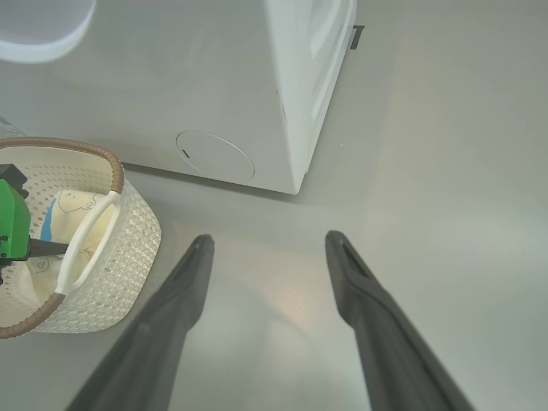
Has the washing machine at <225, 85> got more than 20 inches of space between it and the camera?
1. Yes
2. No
2. No
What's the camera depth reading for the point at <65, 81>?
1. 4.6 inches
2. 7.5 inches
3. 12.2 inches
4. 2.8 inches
3. 12.2 inches
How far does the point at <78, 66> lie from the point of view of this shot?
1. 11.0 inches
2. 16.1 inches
1. 11.0 inches
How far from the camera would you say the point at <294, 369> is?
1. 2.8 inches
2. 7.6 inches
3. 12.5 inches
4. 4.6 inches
3. 12.5 inches
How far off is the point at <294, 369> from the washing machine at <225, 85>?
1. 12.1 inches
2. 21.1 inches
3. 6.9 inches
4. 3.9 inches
1. 12.1 inches
